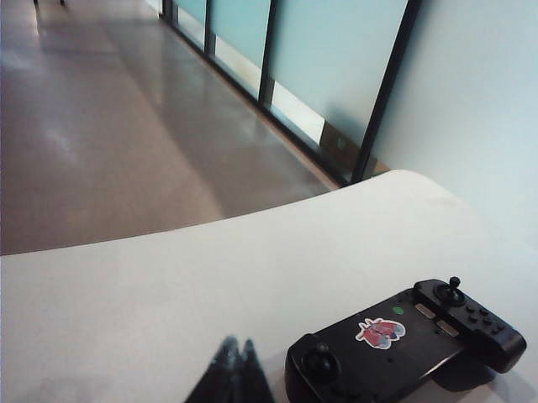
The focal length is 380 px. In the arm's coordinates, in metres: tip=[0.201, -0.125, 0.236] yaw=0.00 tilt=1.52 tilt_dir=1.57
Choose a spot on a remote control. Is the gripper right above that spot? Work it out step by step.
Remote control: at (403, 344)
Where the gripper would land: below the picture
Offset right in the picture ~ 0.143 m
Offset up in the picture ~ 0.164 m
Picture right, in the arm's axes = (cos(yaw), sin(yaw)) = (cos(0.00), sin(0.00)) = (1.000, 0.000)
Picture up, in the arm's axes = (-sin(yaw), cos(yaw)) = (0.000, 1.000)
Move = offset right * picture right + offset up * picture up = 0.143 * (1.000, 0.000) + 0.164 * (0.000, 1.000) = (0.143, 0.164) m
New position = tip + move = (0.201, -0.125) + (0.143, 0.164) = (0.344, 0.039) m
Length of the move = sqrt(0.143**2 + 0.164**2) = 0.218 m
Lined up (within 0.02 m)? 0.218 >= 0.02, so no
